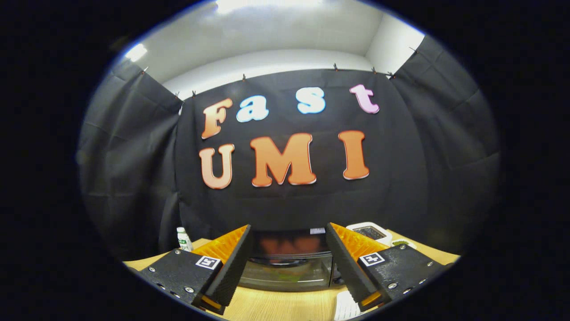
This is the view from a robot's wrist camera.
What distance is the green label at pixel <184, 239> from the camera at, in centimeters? 34.4 cm.
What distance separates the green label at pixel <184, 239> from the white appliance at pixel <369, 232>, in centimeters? My estimate is 62.0 cm.
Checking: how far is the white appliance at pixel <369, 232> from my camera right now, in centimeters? It's about 35.9 cm away.
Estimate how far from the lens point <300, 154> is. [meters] 0.734 m.
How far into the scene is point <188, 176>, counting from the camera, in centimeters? Its depth is about 80.3 cm.
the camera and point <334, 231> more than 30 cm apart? No.
